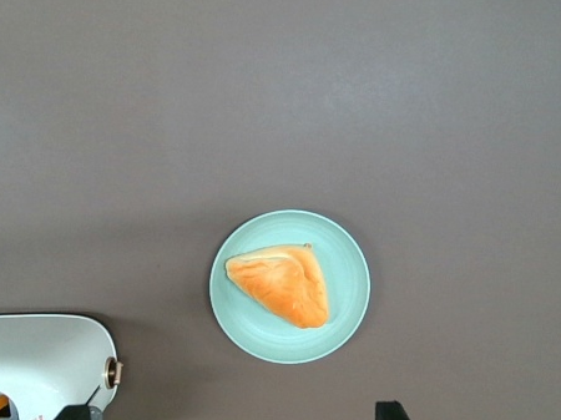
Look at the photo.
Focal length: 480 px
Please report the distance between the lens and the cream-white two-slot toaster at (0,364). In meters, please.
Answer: Roughly 0.472 meters from the viewpoint.
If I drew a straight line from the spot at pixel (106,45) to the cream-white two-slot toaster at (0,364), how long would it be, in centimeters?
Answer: Looks like 37.5 centimeters.
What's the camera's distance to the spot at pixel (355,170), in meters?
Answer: The spot at pixel (355,170) sits about 0.598 meters away.
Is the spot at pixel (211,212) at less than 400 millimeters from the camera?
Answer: No
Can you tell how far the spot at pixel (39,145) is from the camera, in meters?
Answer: 0.585 meters, roughly.
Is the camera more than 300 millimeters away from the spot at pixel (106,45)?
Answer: Yes
